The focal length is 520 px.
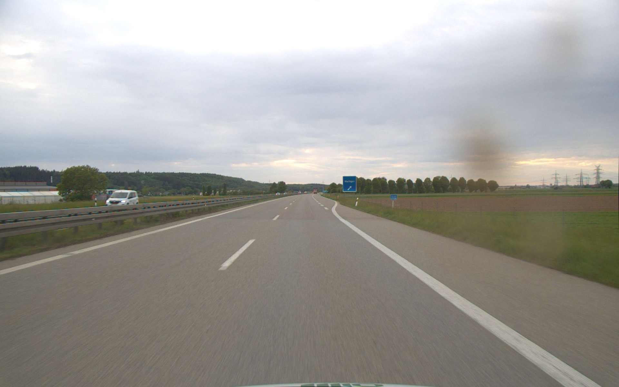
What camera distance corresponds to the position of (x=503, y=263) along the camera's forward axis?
37.9ft

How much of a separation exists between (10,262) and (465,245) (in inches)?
460

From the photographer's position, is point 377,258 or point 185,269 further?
point 377,258

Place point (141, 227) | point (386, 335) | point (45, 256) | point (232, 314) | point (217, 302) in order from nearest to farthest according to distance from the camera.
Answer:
point (386, 335)
point (232, 314)
point (217, 302)
point (45, 256)
point (141, 227)

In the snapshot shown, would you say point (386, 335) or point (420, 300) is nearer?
point (386, 335)

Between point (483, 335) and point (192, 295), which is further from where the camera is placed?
point (192, 295)

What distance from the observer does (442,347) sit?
5.15 m

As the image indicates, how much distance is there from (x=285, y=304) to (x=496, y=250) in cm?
893

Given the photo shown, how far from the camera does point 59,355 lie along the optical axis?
4803 mm

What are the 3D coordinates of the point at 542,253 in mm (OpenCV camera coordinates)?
(5280, 1395, 12043)

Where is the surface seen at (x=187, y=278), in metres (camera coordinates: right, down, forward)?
(-2.20, 1.46, 9.02)

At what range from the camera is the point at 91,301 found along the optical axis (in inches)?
280

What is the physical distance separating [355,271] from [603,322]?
4707 millimetres

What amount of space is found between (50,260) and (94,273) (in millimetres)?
2299

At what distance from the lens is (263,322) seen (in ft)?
20.2

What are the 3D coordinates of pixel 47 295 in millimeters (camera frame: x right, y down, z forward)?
(-3874, 1449, 7549)

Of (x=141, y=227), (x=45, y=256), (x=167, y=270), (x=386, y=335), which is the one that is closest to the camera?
(x=386, y=335)

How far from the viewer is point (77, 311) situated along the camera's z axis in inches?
257

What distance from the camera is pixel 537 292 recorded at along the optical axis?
811 cm

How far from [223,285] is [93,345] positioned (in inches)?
133

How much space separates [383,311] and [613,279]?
497cm

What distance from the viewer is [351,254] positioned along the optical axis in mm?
12881

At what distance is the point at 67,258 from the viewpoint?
1165cm
